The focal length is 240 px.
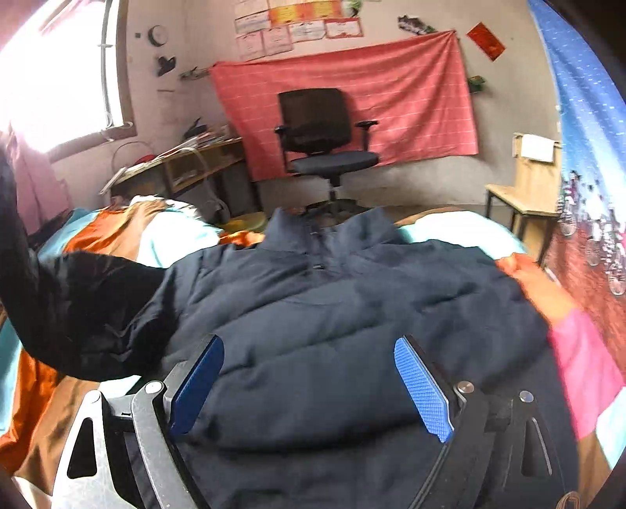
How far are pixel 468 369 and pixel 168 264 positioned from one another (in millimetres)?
483

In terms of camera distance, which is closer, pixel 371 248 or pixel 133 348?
pixel 133 348

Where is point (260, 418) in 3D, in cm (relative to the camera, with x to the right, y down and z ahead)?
(-3.9, 11.5, 16.4)

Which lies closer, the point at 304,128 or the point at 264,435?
the point at 264,435

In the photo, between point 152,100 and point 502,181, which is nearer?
point 152,100

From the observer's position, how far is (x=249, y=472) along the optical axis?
0.436ft

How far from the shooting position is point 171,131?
3.852ft

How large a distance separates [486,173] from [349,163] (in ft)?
4.320

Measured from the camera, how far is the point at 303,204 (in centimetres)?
183.5

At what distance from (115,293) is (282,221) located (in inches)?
12.13

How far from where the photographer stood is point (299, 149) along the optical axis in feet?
4.672

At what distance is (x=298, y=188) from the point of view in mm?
1767

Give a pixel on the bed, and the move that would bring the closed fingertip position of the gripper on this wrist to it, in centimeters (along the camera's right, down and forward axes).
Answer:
[117, 235], offset (-53.5, -14.2, 38.3)

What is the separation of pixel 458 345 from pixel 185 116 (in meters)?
1.909

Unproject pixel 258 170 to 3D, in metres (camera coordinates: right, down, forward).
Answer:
(-0.365, -0.746, 1.610)

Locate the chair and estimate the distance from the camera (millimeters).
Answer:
(325,133), 1355 millimeters

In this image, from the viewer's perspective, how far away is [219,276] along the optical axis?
0.340 m

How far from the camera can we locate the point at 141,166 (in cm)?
70.9

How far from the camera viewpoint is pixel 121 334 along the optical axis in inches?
9.72
